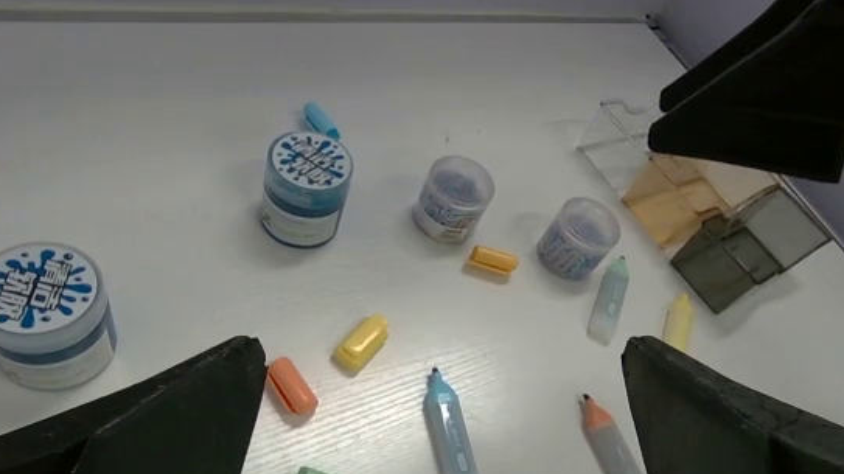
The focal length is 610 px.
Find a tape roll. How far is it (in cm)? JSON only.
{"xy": [305, 190], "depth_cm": 43.6}
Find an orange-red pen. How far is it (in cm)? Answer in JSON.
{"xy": [617, 456], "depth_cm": 46.5}
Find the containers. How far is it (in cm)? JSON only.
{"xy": [670, 196], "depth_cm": 60.7}
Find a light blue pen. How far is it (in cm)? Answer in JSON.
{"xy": [451, 442], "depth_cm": 42.5}
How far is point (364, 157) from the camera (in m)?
0.567
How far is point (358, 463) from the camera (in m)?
0.406
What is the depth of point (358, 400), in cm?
43.2
